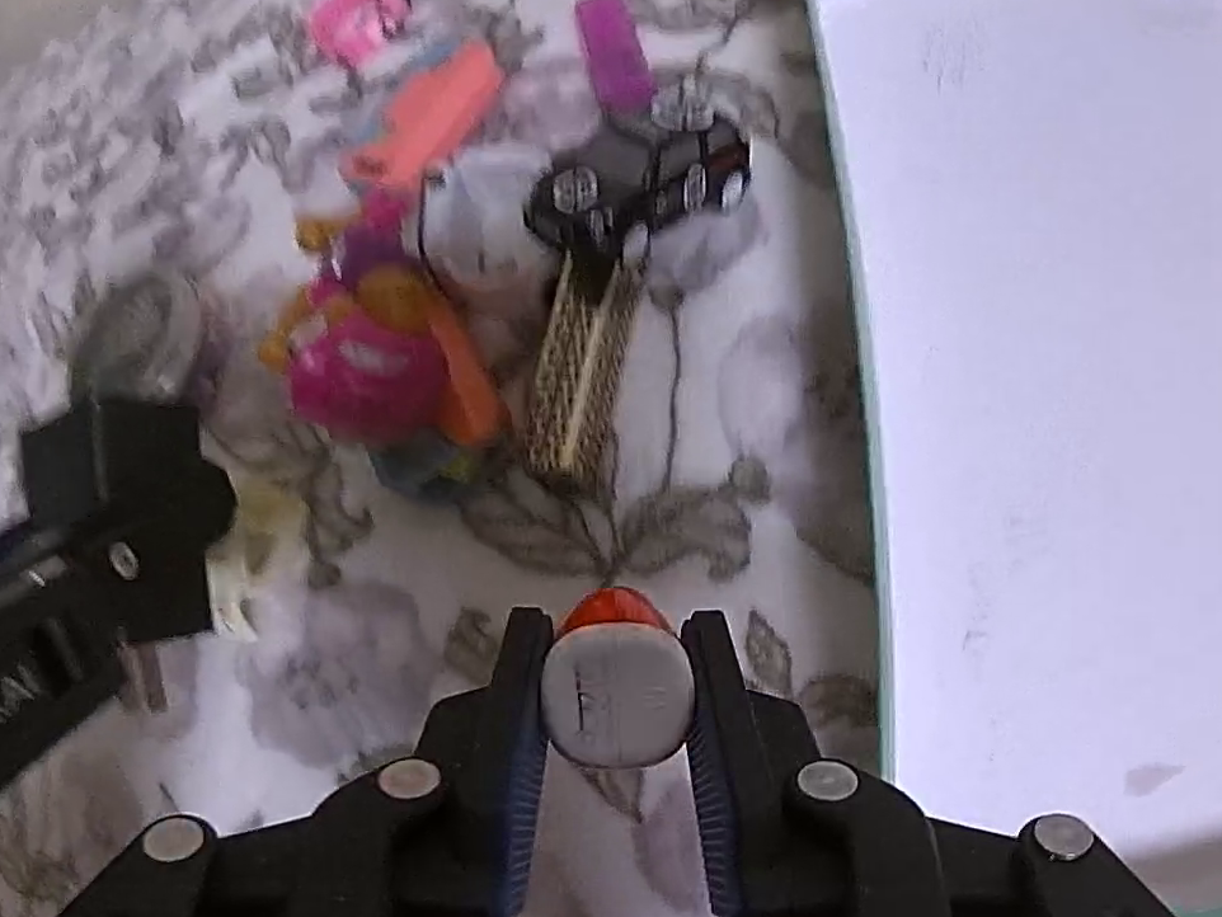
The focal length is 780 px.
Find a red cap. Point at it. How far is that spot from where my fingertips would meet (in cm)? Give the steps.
Where the fingertips would meet: at (614, 642), depth ≈ 12.9 cm
Red cap: at (615, 692), depth ≈ 9.7 cm
Ahead = object depth - fingertip depth = 9.7 - 12.9 = -3.2 cm
Right of the fingertips ≈ 0.0 cm
Down from the fingertips ≈ -0.2 cm
Straight-line distance = sqrt(ahead^2 + right^2 + down^2) = sqrt((-3.2)^2 + 0.0^2 + (-0.2)^2) = 3.2 cm
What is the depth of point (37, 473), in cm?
13.7
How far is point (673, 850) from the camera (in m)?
0.16
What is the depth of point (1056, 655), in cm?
15.0
